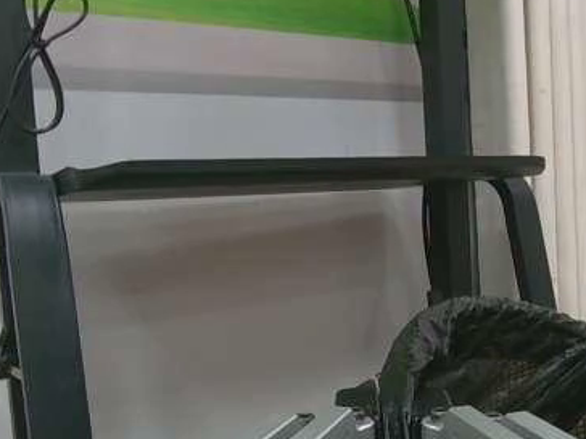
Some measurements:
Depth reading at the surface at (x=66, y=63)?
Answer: About 745 mm
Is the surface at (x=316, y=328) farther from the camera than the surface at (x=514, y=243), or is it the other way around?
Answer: The surface at (x=316, y=328)
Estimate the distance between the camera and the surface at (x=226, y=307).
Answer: About 819 mm
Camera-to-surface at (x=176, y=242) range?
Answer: About 792 mm
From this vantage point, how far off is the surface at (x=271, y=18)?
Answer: About 849 mm
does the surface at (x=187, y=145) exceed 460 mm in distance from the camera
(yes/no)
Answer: Yes
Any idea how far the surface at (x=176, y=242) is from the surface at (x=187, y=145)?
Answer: About 119 mm
